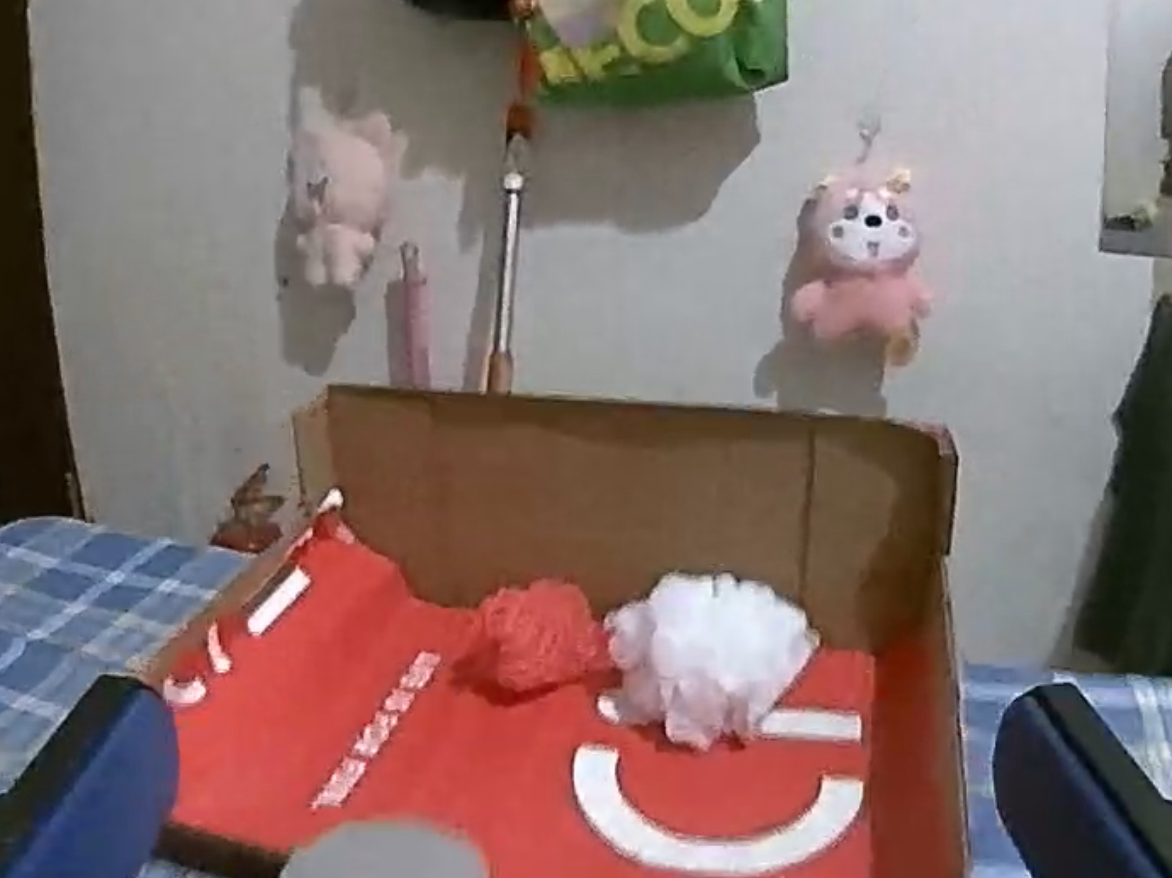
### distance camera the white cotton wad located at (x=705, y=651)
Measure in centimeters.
48.6

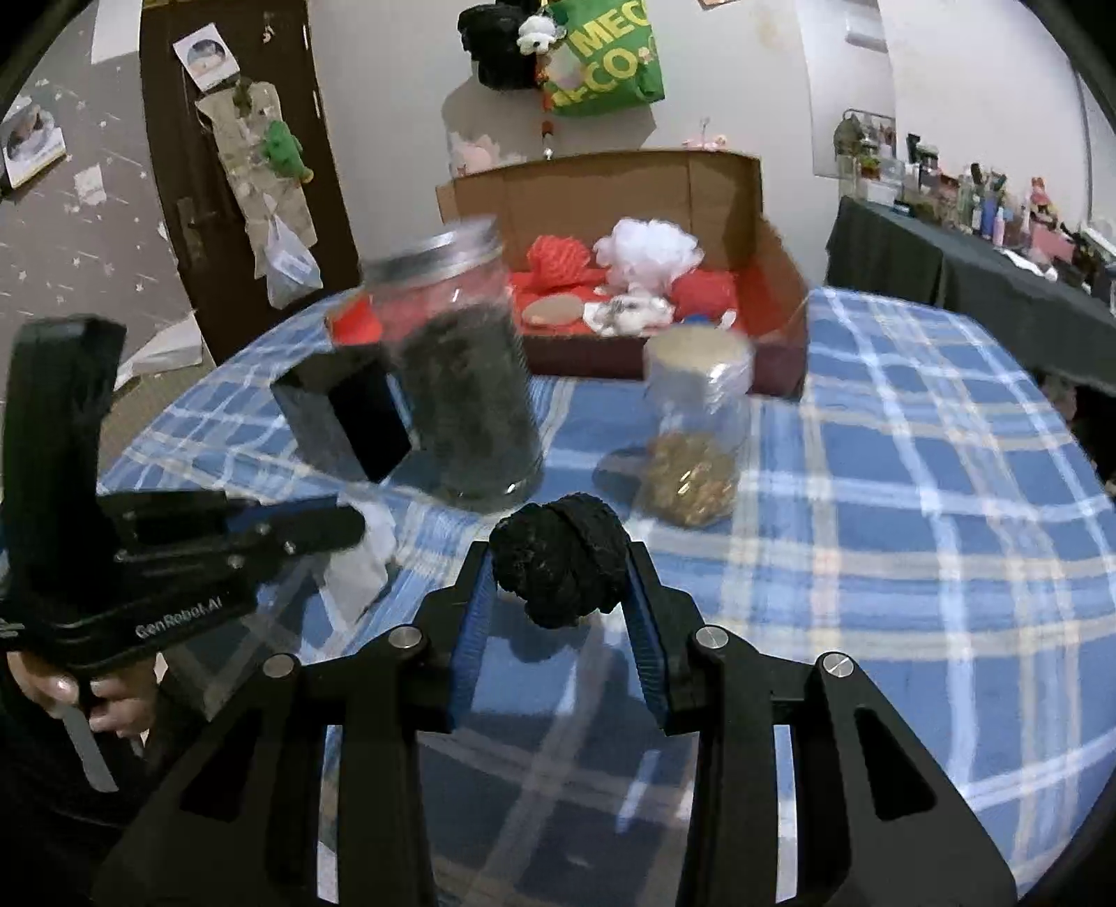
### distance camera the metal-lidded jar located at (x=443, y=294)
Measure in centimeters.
14.0

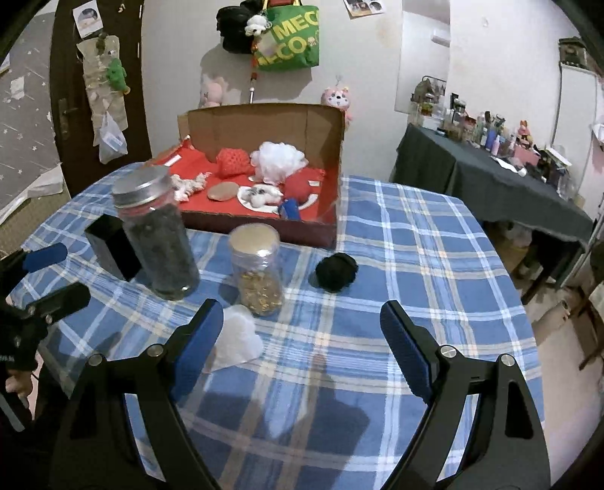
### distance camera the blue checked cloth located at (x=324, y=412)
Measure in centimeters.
13.7

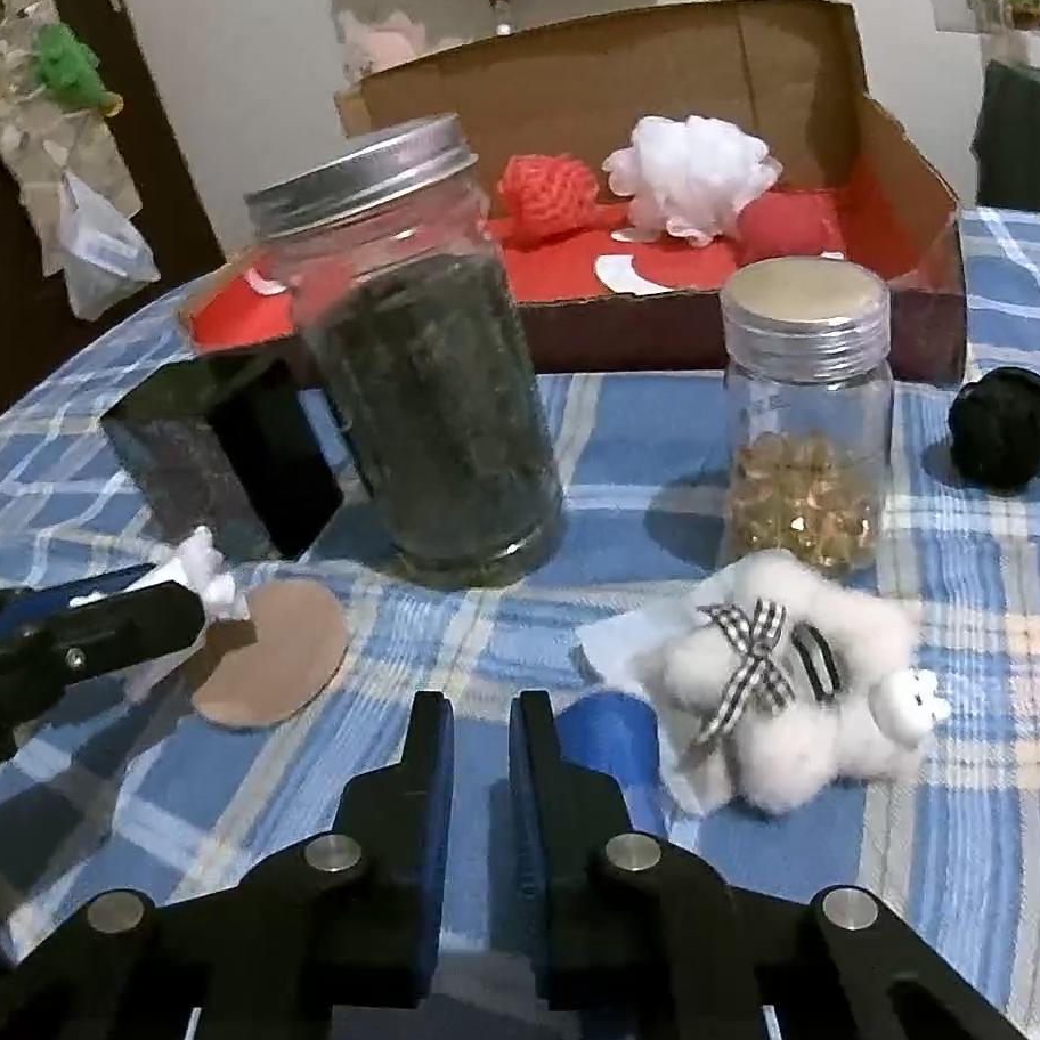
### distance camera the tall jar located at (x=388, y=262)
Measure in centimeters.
14.6

